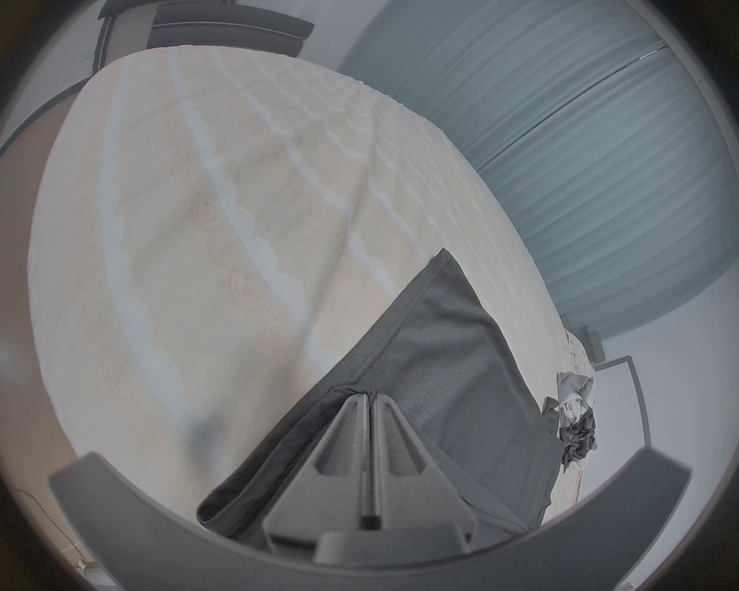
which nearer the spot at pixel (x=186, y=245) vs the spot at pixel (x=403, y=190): the spot at pixel (x=186, y=245)
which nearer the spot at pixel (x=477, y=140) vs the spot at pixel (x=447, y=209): the spot at pixel (x=447, y=209)
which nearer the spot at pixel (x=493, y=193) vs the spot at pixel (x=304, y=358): the spot at pixel (x=304, y=358)
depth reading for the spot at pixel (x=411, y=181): 28.0 centimetres
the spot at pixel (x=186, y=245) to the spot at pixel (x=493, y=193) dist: 165.3 centimetres
